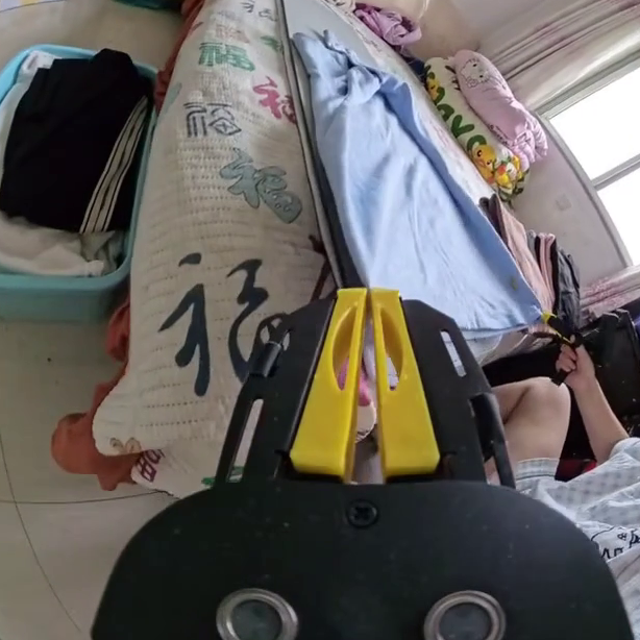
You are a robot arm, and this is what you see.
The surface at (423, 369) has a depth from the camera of 82 mm.
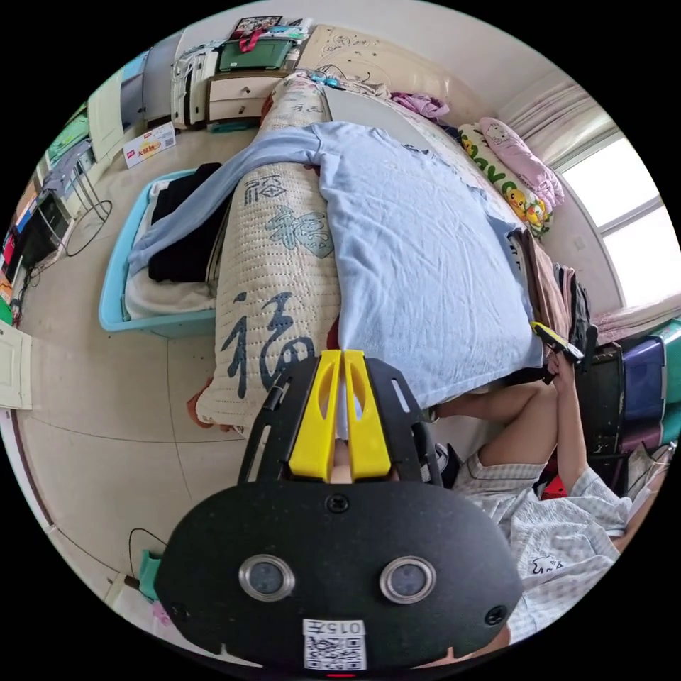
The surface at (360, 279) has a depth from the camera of 199 mm.
